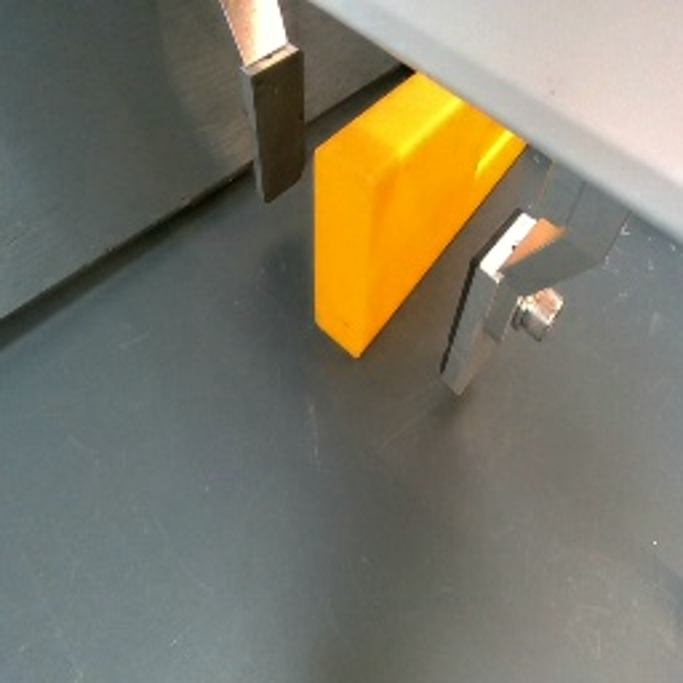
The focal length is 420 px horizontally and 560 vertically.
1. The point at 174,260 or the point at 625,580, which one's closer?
The point at 625,580
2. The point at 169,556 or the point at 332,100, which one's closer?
The point at 169,556
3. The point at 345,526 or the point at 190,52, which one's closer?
The point at 345,526
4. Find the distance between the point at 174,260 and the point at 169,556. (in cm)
Roughly 9.2 centimeters
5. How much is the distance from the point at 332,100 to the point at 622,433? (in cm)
Roughly 17.2 centimeters
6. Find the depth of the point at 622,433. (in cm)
Roughly 13.3 centimeters
